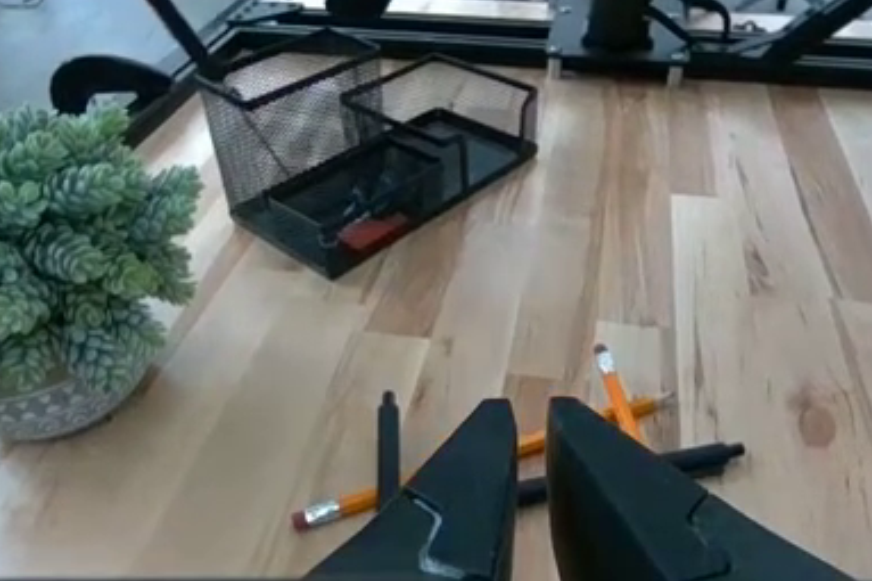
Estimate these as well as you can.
Cutting the photo along a vertical line between the orange pencil @ 351,504 and the short orange pen-like stick @ 615,395, which half, right or left, would the short orange pen-like stick @ 615,395 end up in? right
Nudging the short orange pen-like stick @ 615,395 so it sits nearer the image's vertical centre line means moving it which way, right or left? left
